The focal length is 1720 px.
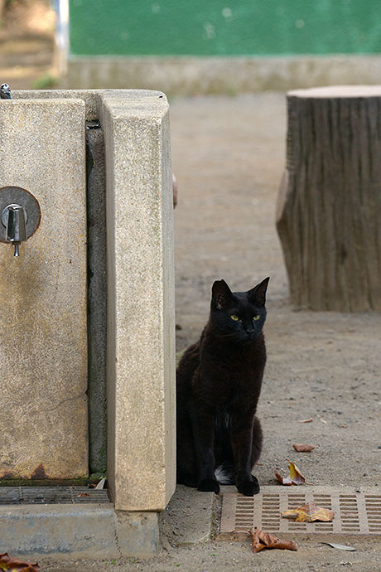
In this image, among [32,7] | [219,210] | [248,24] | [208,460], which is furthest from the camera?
[32,7]

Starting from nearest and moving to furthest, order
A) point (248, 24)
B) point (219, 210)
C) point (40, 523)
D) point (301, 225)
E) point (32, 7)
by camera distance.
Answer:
1. point (40, 523)
2. point (301, 225)
3. point (219, 210)
4. point (248, 24)
5. point (32, 7)

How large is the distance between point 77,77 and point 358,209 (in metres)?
17.4

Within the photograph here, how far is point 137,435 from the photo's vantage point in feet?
18.5

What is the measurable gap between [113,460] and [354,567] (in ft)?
2.89

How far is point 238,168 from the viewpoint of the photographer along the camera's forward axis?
73.2 ft

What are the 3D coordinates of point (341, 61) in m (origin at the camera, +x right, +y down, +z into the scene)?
(2.57, -3.81, 29.31)

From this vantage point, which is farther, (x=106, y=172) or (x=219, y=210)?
(x=219, y=210)

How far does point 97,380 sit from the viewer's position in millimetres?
6488

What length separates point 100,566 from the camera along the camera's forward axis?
575 centimetres

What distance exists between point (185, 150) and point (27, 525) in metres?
18.5

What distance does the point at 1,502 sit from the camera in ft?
20.2

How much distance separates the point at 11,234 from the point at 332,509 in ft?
5.56

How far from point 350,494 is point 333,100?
5470 millimetres

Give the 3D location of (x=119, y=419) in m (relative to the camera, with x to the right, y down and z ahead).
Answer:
(-0.23, 0.44, 5.62)

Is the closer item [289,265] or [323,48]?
[289,265]

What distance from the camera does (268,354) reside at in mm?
11047

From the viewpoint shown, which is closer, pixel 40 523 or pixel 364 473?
pixel 40 523

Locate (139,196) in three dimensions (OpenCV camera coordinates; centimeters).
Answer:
(-16, -28, 549)

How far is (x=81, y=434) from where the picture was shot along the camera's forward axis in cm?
644

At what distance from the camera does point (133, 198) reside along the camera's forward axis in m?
5.49

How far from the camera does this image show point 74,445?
645 centimetres

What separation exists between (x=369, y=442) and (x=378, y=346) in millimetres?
3020
